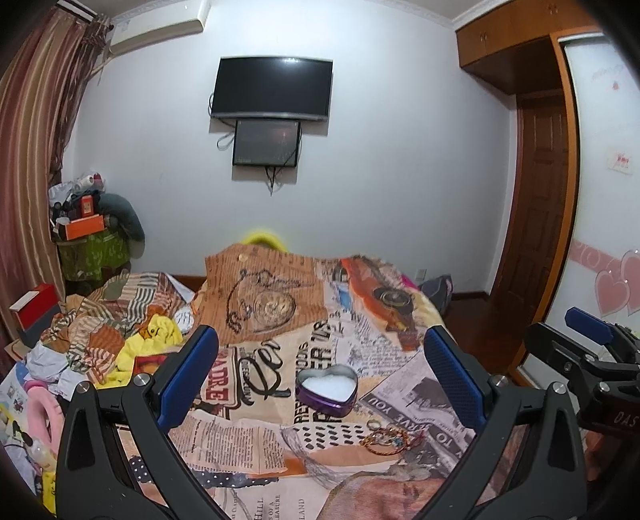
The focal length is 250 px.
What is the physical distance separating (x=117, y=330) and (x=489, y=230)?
2625mm

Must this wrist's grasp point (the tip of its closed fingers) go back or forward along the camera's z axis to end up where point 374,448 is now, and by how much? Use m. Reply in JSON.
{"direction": "forward", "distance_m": 0.110}

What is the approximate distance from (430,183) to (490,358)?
4.378 feet

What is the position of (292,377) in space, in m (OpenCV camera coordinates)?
(-0.050, 0.214, 0.399)

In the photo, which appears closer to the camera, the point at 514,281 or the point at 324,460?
the point at 324,460

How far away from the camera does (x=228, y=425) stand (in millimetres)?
270

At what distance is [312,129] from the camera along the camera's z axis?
55.68 inches

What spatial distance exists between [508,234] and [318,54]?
2144mm

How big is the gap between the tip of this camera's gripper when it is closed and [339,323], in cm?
49.2

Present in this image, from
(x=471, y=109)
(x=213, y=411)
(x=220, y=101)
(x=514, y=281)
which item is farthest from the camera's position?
(x=514, y=281)

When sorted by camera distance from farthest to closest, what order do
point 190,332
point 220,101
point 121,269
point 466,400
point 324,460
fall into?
point 121,269 > point 220,101 > point 190,332 > point 324,460 > point 466,400

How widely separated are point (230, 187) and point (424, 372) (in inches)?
57.92

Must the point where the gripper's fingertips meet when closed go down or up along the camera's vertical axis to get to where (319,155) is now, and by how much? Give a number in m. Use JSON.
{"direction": "up", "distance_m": 0.689}

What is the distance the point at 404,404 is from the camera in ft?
1.085

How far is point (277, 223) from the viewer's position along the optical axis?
1586 millimetres

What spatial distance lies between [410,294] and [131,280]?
48.84 inches

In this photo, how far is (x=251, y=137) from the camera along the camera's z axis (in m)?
1.308

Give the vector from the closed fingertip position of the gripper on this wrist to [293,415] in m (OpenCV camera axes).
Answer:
(-0.041, 0.204, 0.184)

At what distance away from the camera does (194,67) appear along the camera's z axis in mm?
1127

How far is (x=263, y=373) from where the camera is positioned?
1.357 ft

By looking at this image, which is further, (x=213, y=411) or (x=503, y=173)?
(x=503, y=173)

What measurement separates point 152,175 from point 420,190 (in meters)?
1.909

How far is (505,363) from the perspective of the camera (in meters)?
1.199

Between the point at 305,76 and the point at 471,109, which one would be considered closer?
the point at 305,76

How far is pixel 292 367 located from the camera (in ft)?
1.385

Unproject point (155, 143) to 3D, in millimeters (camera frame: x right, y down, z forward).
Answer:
(-1126, -781, 1260)

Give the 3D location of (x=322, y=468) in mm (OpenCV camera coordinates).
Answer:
(2, 238, 202)
